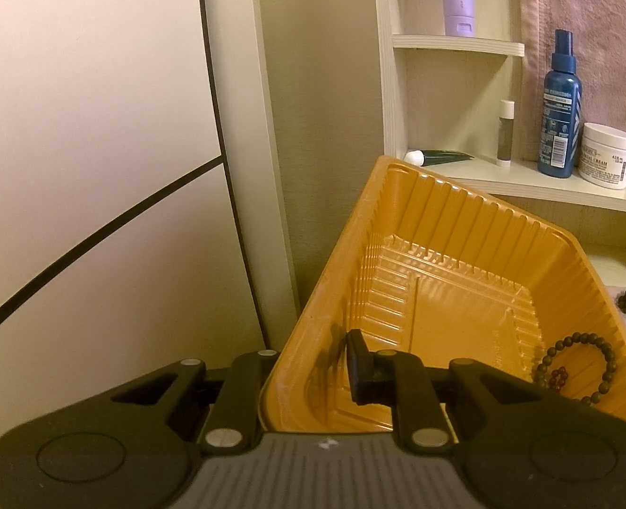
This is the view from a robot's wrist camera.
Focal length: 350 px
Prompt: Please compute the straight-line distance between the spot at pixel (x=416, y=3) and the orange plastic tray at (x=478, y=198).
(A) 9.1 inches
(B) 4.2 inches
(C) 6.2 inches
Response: A

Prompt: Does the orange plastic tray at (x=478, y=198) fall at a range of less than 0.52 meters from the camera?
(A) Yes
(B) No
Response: A

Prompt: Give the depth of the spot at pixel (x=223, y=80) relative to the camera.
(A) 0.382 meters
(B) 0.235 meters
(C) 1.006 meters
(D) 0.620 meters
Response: A

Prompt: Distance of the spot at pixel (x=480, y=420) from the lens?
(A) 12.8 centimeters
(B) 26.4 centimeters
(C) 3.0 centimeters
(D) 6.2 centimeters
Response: D

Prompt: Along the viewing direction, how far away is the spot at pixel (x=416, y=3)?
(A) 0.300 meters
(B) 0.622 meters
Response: A

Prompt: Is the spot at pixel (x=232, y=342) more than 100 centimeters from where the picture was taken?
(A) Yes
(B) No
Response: B

